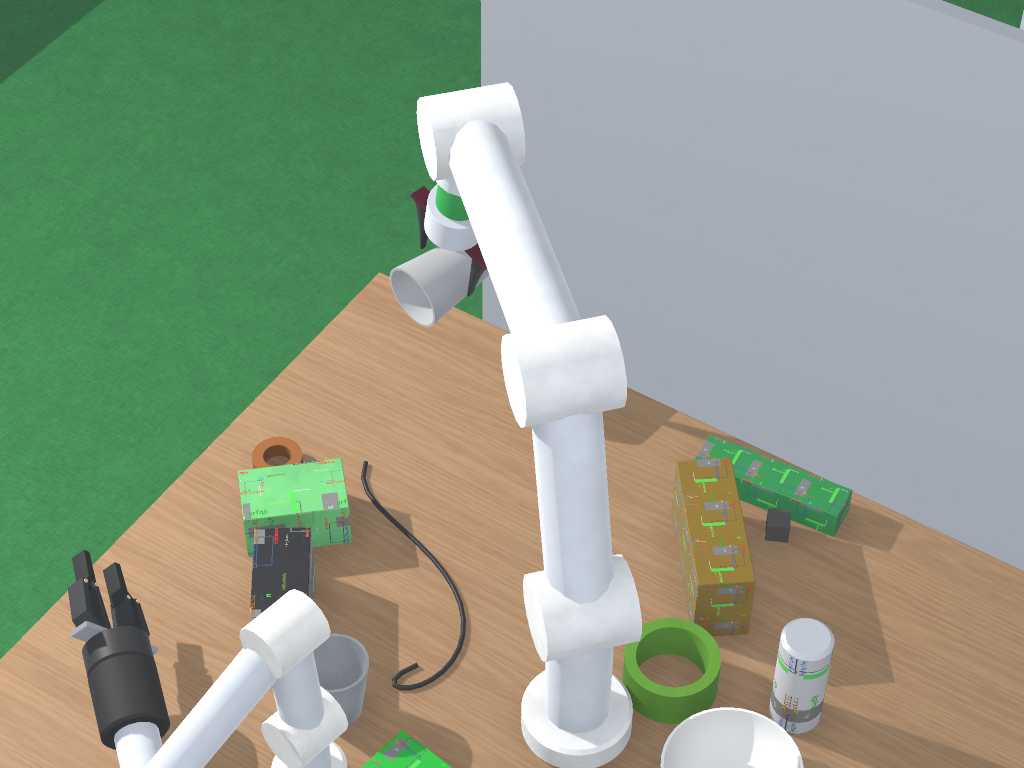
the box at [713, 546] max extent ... 0.19 metres
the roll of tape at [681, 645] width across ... 0.10 metres
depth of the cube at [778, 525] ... 2.42 metres
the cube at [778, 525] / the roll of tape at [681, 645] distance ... 0.19 metres
